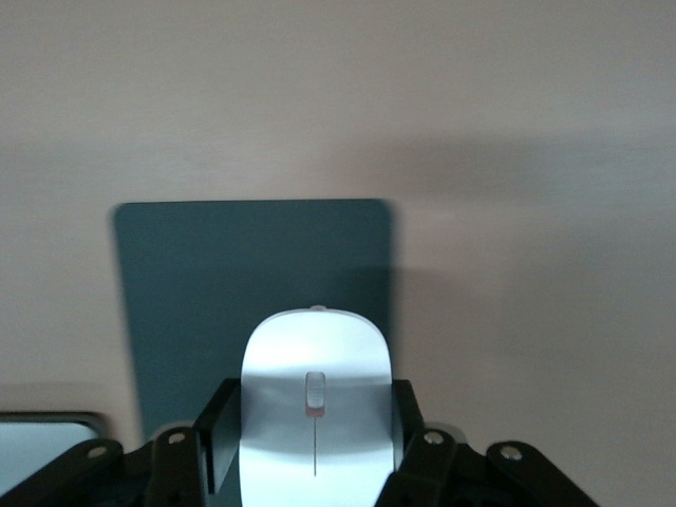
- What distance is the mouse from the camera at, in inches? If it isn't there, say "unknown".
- about 5.6 in
